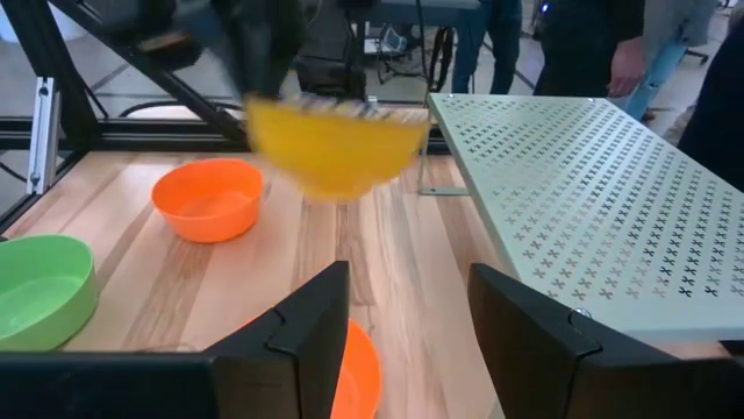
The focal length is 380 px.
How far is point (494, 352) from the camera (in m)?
0.088
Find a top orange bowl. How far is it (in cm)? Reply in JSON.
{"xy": [207, 191], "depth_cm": 46.6}
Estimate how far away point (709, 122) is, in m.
0.796
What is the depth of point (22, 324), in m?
0.322
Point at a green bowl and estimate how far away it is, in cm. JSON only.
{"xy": [48, 272], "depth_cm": 35.5}
